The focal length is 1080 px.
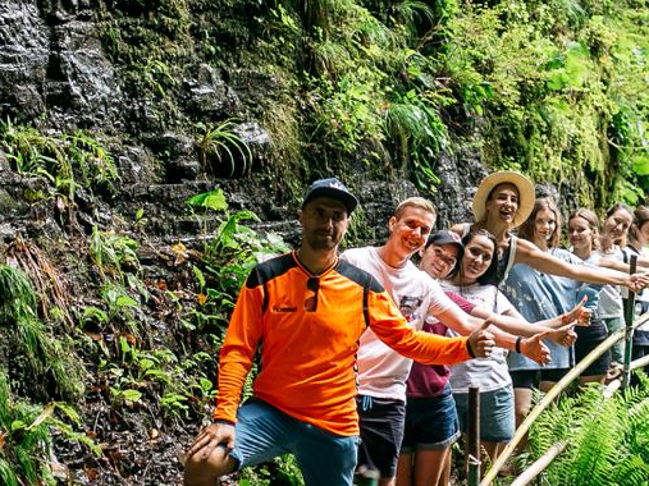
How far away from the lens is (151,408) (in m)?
6.04

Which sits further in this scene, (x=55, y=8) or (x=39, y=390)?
(x=55, y=8)

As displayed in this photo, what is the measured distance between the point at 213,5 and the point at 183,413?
3.08 metres

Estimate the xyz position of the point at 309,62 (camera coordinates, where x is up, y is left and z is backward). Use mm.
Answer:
(1332, 102, -8023)

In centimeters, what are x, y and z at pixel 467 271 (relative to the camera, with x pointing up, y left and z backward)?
(-15, -74, -557)

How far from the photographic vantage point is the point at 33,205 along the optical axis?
244 inches

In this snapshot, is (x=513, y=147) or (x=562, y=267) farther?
(x=513, y=147)

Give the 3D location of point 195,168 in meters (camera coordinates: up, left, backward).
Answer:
(0.48, 0.81, -7.15)

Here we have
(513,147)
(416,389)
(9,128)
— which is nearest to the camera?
(416,389)

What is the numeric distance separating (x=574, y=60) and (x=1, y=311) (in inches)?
263

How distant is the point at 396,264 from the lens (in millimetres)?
5072

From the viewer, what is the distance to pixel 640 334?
7624 millimetres

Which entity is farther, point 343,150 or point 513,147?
point 513,147

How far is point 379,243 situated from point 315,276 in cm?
344

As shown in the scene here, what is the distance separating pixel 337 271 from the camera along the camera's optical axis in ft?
15.1

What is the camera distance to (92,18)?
7289 mm

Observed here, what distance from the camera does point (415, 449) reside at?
5.36 m

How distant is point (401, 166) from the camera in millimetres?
8237

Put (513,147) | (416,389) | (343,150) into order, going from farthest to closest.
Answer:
(513,147) > (343,150) > (416,389)

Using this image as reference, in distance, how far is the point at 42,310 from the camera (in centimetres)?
582

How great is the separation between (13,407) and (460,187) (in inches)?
173

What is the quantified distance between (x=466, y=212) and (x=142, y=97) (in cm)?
291

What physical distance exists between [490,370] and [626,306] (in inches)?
61.7
